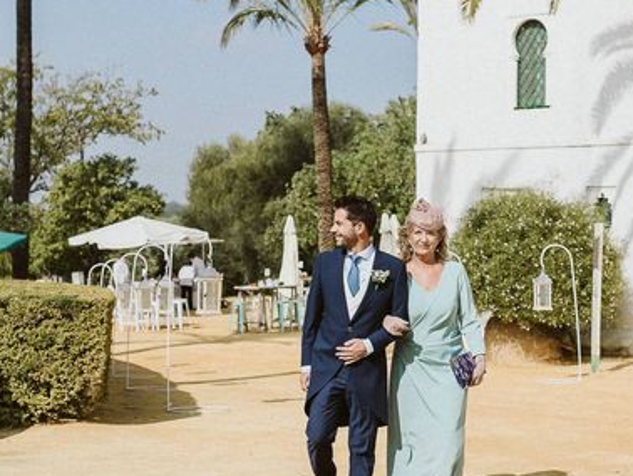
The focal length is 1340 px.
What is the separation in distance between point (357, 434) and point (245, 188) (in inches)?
1501

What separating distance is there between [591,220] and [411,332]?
12.7 meters

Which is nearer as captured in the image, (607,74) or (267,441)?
(267,441)

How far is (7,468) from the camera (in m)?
9.76

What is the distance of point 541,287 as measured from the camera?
1664 centimetres

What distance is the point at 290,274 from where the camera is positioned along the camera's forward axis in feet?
94.4

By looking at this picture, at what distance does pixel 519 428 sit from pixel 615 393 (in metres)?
3.51

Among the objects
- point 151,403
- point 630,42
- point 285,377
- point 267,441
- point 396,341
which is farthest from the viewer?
point 630,42

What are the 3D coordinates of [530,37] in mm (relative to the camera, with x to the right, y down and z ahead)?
(3458, -3241, 21697)

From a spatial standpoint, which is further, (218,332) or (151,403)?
(218,332)

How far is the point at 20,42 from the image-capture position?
25.6 m

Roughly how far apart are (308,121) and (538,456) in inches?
1436

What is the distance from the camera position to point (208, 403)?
46.3 ft

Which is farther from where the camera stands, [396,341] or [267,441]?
[267,441]

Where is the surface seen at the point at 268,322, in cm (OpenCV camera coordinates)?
(-94, 166, 2642)

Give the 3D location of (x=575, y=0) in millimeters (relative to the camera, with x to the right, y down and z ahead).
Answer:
(4085, -3741, 21137)

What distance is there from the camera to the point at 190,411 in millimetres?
13305

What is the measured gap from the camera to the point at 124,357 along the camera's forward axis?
2007 cm

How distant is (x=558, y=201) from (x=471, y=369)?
13.0m

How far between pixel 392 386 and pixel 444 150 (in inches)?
589

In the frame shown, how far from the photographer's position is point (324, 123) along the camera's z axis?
2581 cm

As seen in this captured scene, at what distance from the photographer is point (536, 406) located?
46.0 ft

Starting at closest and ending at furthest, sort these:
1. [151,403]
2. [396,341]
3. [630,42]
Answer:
[396,341], [151,403], [630,42]
